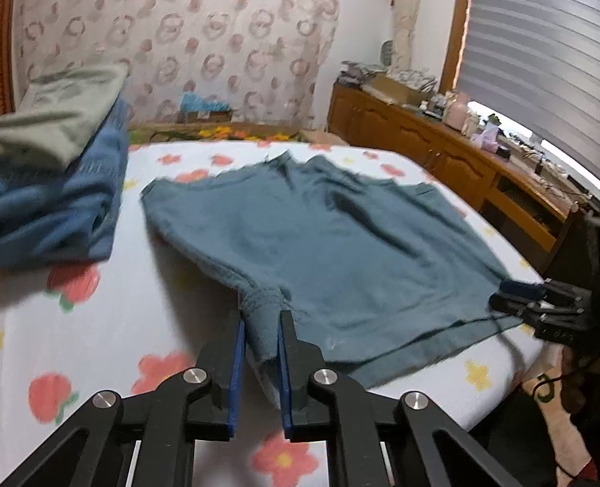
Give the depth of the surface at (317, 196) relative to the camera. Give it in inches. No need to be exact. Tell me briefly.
The surface at (317, 196) sits about 14 in away.

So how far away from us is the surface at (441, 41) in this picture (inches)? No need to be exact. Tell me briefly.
Depth: 62 in.

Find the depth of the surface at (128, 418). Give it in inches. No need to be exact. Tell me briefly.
Its depth is about 2 in.

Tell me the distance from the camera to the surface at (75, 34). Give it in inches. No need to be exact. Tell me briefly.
About 43 in.

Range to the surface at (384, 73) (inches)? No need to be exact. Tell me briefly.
Roughly 72 in.

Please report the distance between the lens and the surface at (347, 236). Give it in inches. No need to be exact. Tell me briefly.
I'd estimate 12 in.

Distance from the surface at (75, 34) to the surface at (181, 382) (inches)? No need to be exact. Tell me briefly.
It comes to 85 in.

